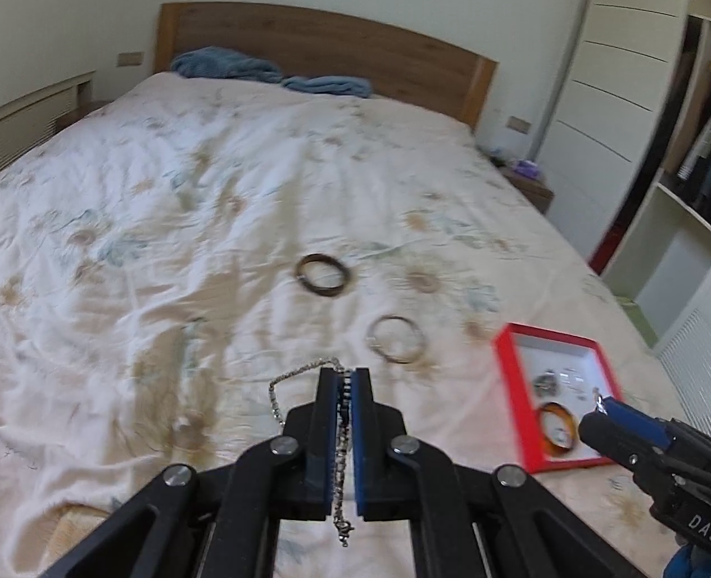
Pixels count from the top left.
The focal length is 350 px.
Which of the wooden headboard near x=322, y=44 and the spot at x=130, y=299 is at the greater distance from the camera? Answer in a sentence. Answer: Comparing how far the wooden headboard near x=322, y=44 and the spot at x=130, y=299 are from the camera, the farther is the wooden headboard near x=322, y=44.
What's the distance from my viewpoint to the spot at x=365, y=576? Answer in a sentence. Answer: The spot at x=365, y=576 has a depth from the camera of 19.5 centimetres.
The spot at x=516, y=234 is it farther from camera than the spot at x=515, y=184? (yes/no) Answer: no
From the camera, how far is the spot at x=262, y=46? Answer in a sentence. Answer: Seen from the camera, the spot at x=262, y=46 lies at a depth of 139.7 centimetres.
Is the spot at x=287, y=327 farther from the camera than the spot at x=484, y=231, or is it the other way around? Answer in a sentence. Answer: Of the spot at x=287, y=327 and the spot at x=484, y=231, the camera is farther from the spot at x=484, y=231.
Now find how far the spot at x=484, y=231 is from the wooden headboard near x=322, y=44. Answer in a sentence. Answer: The segment joining the wooden headboard near x=322, y=44 and the spot at x=484, y=231 has a length of 139.8 centimetres.
